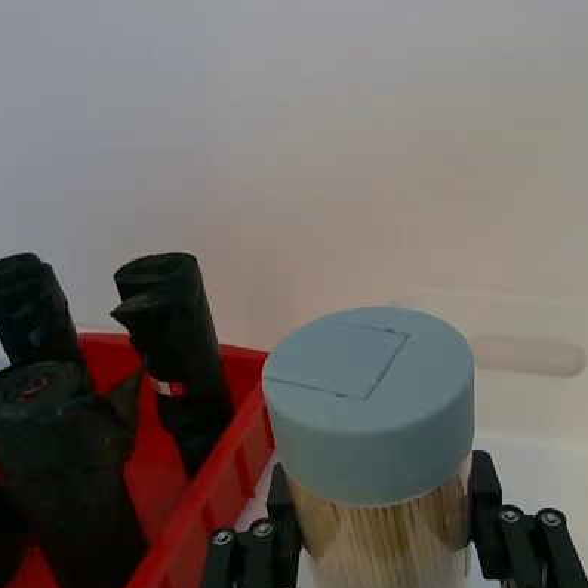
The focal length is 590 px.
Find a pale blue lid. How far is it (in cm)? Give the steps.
Position in the image: (366, 385)
Edge pixels: (269, 408), (473, 403)
Size in the image = sqrt((473 - 269)^2 + (408 - 403)^2) = 204 px
True size ≈ 4.3 cm
Distance from the camera = focal length * true size / size in the image = 590 * 4.3 / 204 = 12.4 cm
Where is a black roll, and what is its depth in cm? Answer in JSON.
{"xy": [166, 311], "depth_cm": 32.4}
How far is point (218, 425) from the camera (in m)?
0.375
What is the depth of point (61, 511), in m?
0.252
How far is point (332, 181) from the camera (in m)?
0.440
